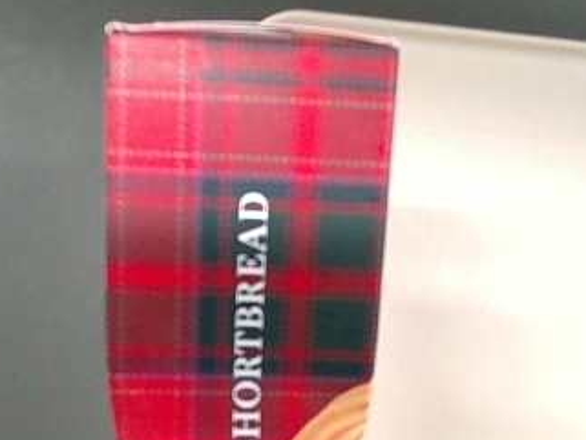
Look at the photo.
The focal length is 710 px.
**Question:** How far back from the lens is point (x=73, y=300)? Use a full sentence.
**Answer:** Measured from the camera, point (x=73, y=300) is 0.364 metres away.

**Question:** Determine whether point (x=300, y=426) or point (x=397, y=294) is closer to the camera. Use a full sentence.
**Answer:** Between point (x=300, y=426) and point (x=397, y=294), the one that comes first in depth is point (x=300, y=426).

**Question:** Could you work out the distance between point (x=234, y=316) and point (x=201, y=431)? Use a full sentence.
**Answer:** Taking depth into account, point (x=234, y=316) and point (x=201, y=431) are 0.017 metres apart.

